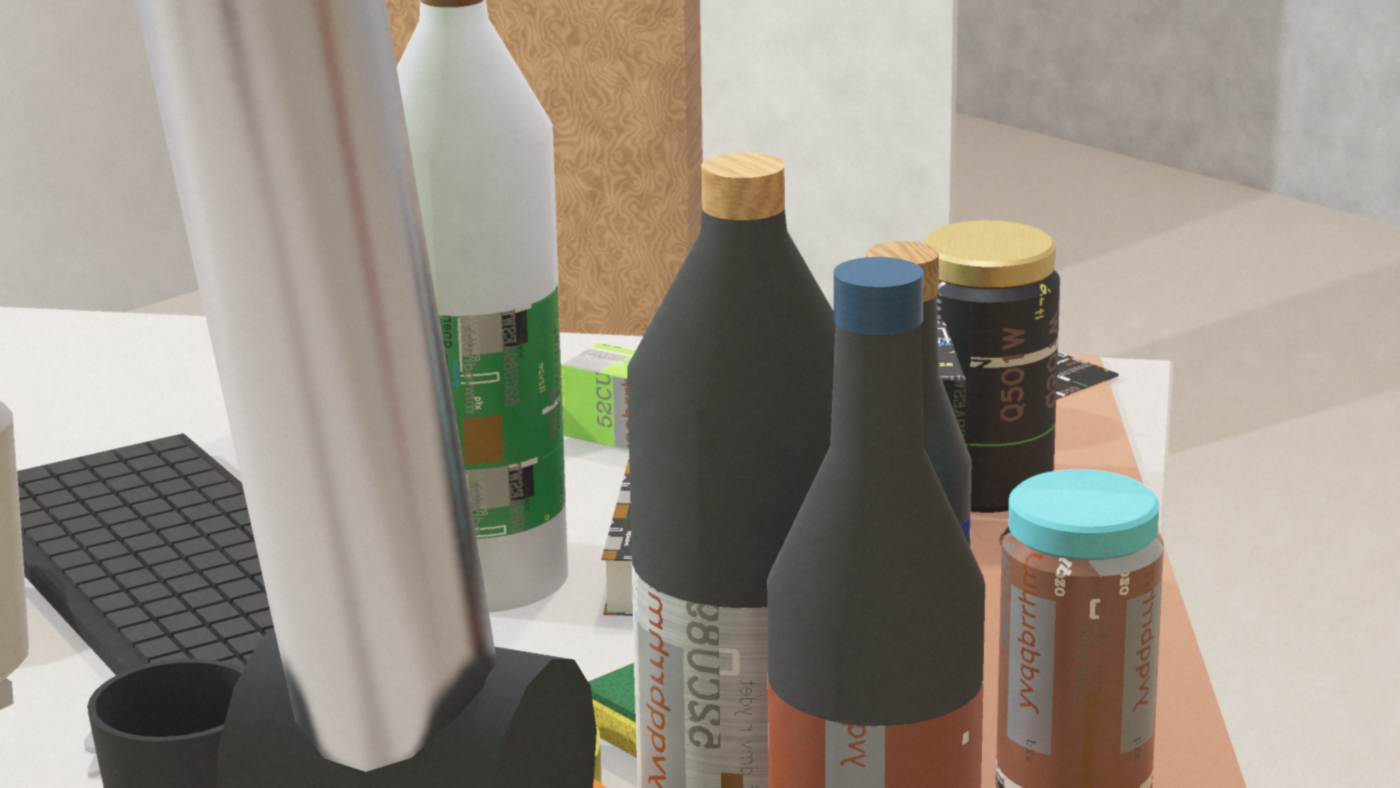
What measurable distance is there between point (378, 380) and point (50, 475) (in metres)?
0.754

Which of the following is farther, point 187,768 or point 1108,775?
point 1108,775

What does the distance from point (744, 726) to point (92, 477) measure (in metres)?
0.572

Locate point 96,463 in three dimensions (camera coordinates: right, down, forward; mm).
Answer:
(-323, 37, 1561)

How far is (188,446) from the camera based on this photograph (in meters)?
1.588

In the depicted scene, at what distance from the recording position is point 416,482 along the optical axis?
86.3cm

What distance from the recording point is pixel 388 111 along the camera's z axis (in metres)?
0.809

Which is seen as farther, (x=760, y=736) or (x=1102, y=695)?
(x=1102, y=695)

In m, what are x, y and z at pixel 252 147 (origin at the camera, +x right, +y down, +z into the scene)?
(-0.121, -0.067, 0.790)

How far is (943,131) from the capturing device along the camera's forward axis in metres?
3.261

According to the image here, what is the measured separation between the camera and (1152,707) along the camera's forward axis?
1.213m

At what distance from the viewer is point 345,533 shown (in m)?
0.862

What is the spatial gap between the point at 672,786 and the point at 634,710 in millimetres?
164

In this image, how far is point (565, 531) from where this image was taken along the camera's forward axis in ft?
4.759

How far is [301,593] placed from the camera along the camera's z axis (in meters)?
0.880

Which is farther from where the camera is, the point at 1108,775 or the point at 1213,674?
the point at 1213,674

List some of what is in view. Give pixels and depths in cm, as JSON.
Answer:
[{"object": "jar", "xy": [1002, 349], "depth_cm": 147.9}]

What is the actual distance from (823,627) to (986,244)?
1.758 feet
